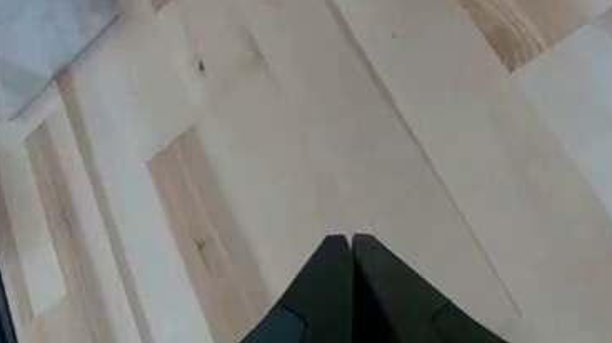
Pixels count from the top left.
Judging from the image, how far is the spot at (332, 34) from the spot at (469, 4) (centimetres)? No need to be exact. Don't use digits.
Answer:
six centimetres
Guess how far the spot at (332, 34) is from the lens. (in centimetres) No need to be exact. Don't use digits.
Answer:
twenty-five centimetres
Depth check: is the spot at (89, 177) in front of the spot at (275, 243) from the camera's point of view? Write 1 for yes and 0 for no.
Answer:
0
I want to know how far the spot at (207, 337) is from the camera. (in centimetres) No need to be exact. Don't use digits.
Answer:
twenty-six centimetres
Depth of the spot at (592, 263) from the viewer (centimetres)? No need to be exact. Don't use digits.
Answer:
nineteen centimetres
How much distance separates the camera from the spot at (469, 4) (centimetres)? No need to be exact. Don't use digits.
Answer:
twenty-two centimetres
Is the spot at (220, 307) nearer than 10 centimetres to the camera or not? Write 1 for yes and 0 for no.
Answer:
0
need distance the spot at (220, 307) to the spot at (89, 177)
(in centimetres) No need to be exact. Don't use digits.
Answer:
twelve centimetres
